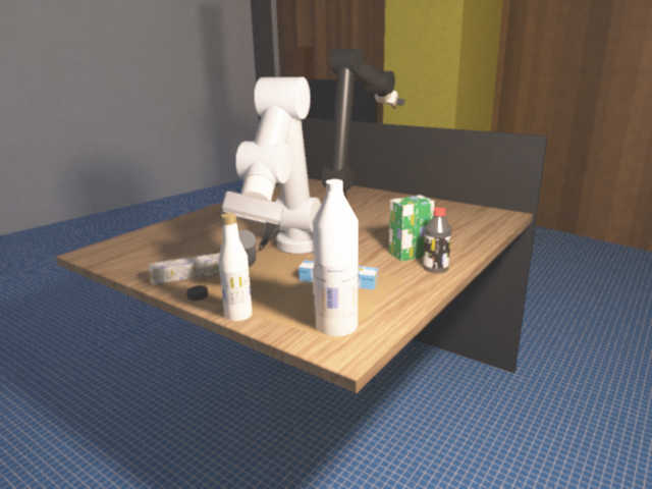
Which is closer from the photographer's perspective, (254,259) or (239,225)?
(254,259)

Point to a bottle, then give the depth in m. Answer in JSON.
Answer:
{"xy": [233, 272], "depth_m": 1.050}

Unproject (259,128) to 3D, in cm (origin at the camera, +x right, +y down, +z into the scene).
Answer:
(-16.8, -29.1, 126.5)

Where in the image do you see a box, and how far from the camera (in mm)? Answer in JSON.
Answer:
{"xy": [183, 268], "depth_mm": 1284}

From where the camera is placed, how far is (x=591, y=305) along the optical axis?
245.2cm

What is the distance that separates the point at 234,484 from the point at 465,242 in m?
0.988

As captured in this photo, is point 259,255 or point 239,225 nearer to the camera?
point 259,255

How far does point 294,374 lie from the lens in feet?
6.512

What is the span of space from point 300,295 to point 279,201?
35.2 centimetres

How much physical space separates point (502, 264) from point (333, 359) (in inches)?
43.58

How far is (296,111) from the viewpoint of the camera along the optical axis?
4.066ft

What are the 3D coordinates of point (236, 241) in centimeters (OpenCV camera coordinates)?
(-18.6, -0.5, 104.7)

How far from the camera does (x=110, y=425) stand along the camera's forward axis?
173.7 cm

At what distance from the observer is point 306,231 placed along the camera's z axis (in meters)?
1.447

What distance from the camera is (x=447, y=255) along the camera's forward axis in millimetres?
1285

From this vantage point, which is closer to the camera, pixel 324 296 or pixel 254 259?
pixel 324 296

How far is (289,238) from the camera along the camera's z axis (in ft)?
4.772

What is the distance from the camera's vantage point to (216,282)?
1.273 meters

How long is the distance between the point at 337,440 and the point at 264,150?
98.3cm
